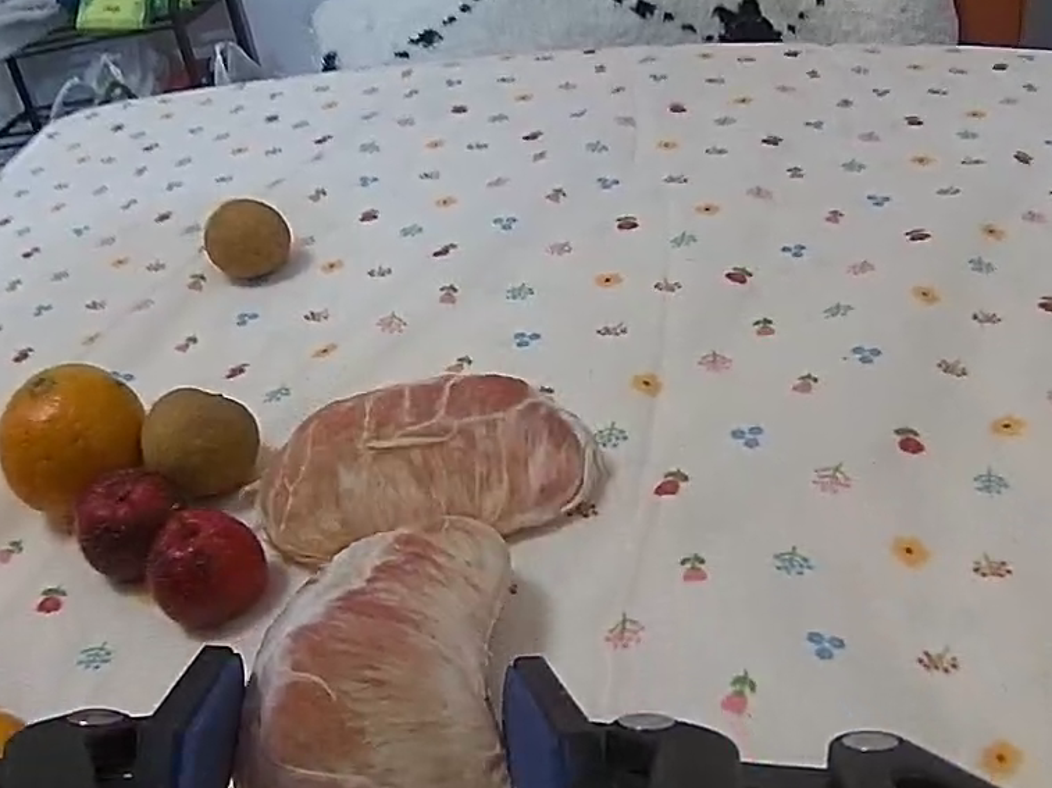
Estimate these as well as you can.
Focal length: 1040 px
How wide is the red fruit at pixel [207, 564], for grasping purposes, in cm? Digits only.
2.5
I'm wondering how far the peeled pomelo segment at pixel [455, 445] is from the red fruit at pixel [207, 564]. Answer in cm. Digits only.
5.7
